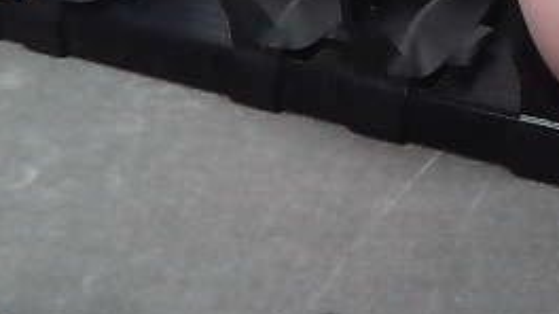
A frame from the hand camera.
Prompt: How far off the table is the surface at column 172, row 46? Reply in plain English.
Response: The surface at column 172, row 46 is 18 millimeters above the table.

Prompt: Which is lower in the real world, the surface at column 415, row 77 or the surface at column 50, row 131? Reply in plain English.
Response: The one that's lower is the surface at column 50, row 131.

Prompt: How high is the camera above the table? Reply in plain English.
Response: The lens's height over the table is 211 millimeters.

